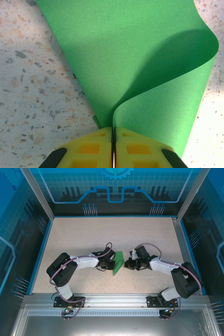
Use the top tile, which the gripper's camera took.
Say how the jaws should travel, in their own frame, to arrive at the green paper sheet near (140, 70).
1.7 cm to the right, then 3.9 cm up, then 1.9 cm forward
